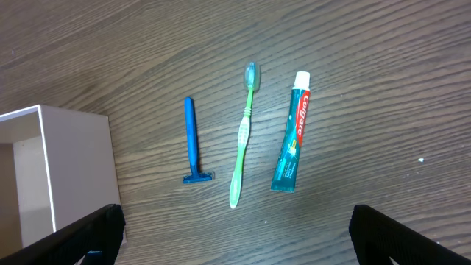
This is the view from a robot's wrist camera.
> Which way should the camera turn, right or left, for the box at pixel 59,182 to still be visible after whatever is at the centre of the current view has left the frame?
Left
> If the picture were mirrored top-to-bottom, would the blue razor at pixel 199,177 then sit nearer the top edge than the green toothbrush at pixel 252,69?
Yes
